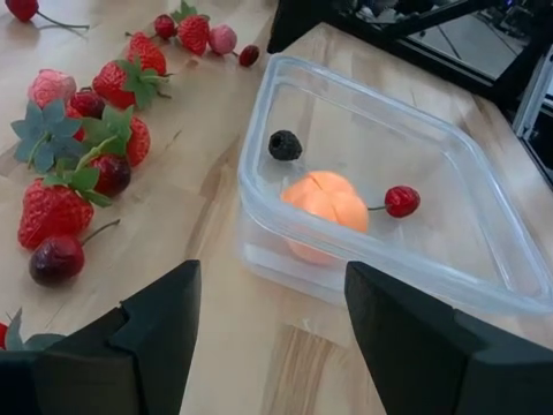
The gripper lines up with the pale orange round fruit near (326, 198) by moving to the right.
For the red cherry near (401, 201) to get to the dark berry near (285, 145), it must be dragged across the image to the left.
